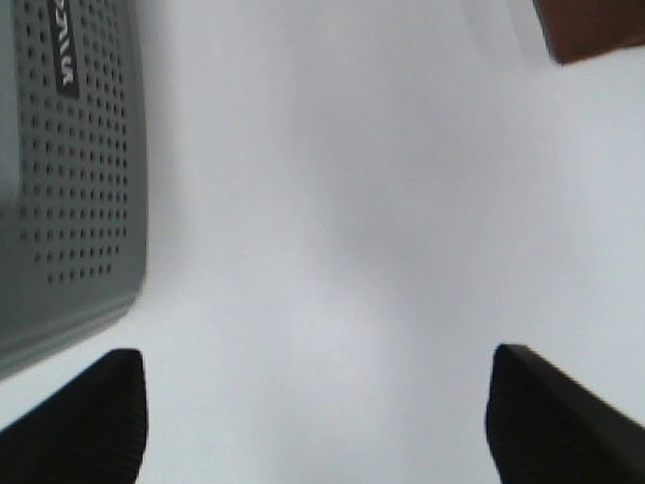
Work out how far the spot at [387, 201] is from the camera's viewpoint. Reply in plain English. From the viewpoint of this photo, the spot at [387, 201] is 37.7 centimetres away.
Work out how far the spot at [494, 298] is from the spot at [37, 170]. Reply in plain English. The estimated distance from the spot at [37, 170] to the spot at [494, 298] is 26.4 centimetres.
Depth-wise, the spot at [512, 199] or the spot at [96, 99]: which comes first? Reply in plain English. Depth-wise, of the spot at [512, 199] and the spot at [96, 99], the nearer is the spot at [96, 99].
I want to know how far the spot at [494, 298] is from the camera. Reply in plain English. The z-distance from the camera to the spot at [494, 298] is 37.3 centimetres.
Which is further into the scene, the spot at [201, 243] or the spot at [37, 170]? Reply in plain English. From the camera's viewpoint, the farther of the spot at [201, 243] and the spot at [37, 170] is the spot at [201, 243].
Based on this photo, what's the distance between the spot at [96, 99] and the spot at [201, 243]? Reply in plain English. A straight line from the spot at [96, 99] to the spot at [201, 243] would be 11.6 centimetres long.
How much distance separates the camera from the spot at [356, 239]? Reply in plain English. Relative to the camera, the spot at [356, 239] sits at a depth of 38.0 centimetres.
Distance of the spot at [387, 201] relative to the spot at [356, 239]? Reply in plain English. Between the spot at [356, 239] and the spot at [387, 201], the distance is 3.0 centimetres.
